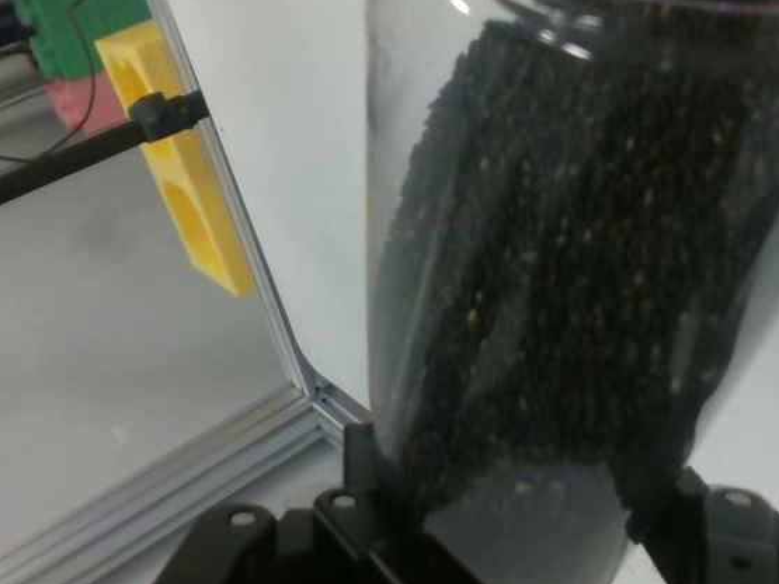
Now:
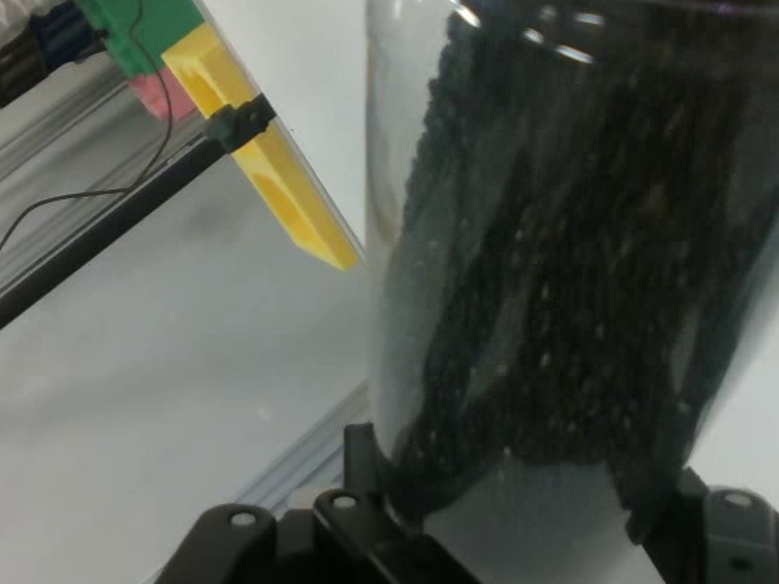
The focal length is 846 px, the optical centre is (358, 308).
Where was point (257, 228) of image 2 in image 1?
[151, 249]
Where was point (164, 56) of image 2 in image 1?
[98, 44]
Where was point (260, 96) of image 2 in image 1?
[196, 92]
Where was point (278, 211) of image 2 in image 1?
[182, 226]
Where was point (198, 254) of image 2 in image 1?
[82, 264]
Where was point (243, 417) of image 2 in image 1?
[96, 436]
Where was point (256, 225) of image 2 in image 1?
[150, 246]
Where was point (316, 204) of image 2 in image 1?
[224, 222]
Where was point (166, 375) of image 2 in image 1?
[19, 379]
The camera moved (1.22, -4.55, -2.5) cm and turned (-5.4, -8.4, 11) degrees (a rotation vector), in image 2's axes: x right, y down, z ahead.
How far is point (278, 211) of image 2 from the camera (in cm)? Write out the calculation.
In image 1: (182, 226)
Lens distortion: small
Without the rotation = (182, 226) rotated by (5.4, 8.4, -11) degrees = (287, 171)
Parallax in y = 171 - 211 = -40 px
Pixels from centre = 171 - 308 = -137 px
Depth = (focal length * move down - pixels from centre * move ahead) / parallax = (846 * (-4.55) - (-137) * (-2.5)) / (-40) = (-3849.3 - 342.5) / (-40) = -4191.8 / (-40) = 104.8 cm
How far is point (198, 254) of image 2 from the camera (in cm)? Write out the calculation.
In image 1: (82, 264)
Lens distortion: small
Without the rotation = (82, 264) rotated by (5.4, 8.4, -11) degrees = (201, 227)
Parallax in y = 227 - 254 = -27 px
Pixels from centre = 227 - 308 = -81 px
Depth = (focal length * move down - pixels from centre * move ahead) / parallax = (846 * (-4.55) - (-81) * (-2.5)) / (-27) = (-3849.3 - 202.5) / (-27) = -4051.8 / (-27) = 150.1 cm
